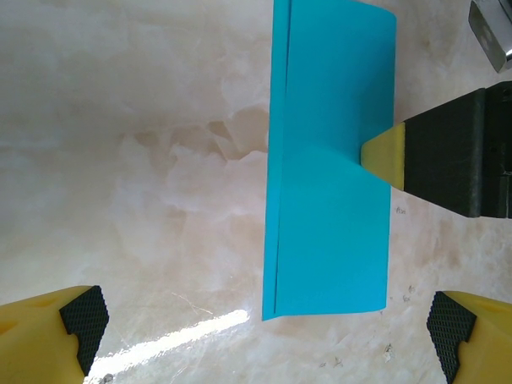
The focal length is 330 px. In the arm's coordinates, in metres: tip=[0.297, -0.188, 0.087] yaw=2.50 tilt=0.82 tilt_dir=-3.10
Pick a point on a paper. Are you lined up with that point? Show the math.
Paper: pixel (333, 43)
Spot straight below the gripper: (162, 262)
Gap right in the image ~ 0.099 m
Gap up in the image ~ 0.123 m
Image right, in the arm's axes = (cos(yaw), sin(yaw)) = (cos(2.50), sin(2.50)) = (-0.801, 0.598)
Image up, in the arm's axes = (-sin(yaw), cos(yaw)) = (-0.598, -0.801)
Move = gap right * image right + gap up * image up = 0.099 * (-0.801, 0.598) + 0.123 * (-0.598, -0.801) = (-0.153, -0.039) m
New position = tip + move = (0.297, -0.188) + (-0.153, -0.039) = (0.144, -0.227) m
Length of the move = sqrt((-0.153)**2 + (-0.039)**2) = 0.158 m
Lined up (within 0.02 m)? 0.158 >= 0.02, so no
